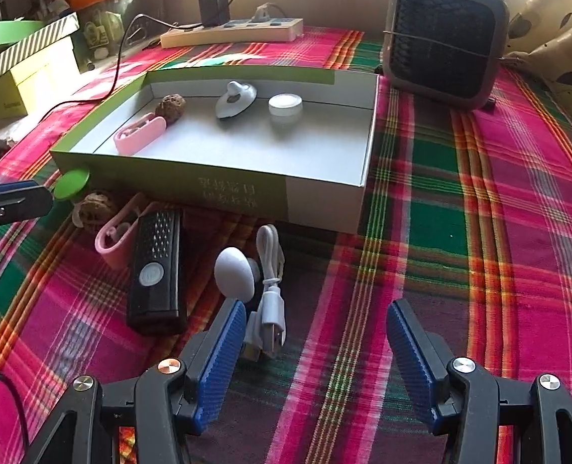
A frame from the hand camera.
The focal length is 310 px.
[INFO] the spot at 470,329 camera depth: 0.13 m
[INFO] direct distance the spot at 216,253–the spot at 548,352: 0.19 m
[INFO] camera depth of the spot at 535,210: 0.17 m
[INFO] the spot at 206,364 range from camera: 0.08 m
